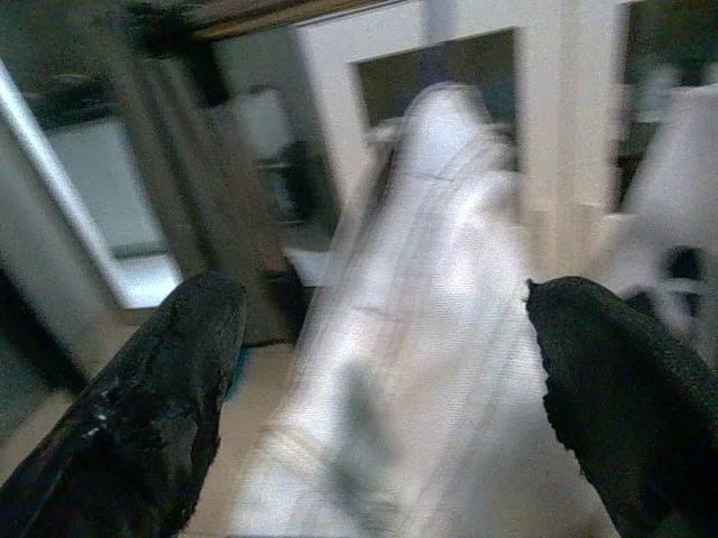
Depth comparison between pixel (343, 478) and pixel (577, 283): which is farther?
Pixel (343, 478).
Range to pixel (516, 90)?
64.6 cm.
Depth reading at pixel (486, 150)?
17.0 cm.
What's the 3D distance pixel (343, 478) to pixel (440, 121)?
13.5 cm.
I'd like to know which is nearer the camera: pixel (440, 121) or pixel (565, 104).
Pixel (440, 121).
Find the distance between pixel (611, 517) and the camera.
7.7 cm.
